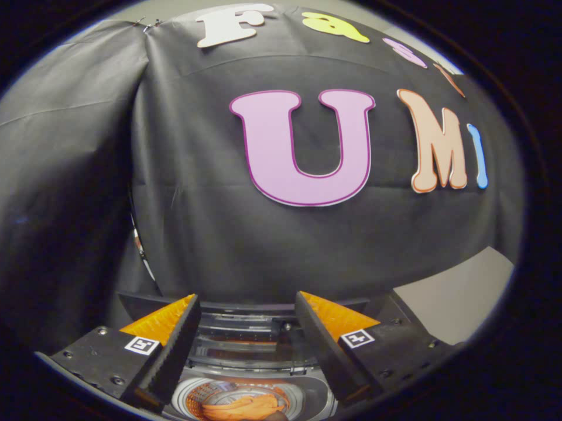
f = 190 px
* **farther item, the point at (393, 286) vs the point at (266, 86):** the point at (393, 286)
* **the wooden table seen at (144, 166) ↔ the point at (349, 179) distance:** not found
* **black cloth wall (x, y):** (279, 234)
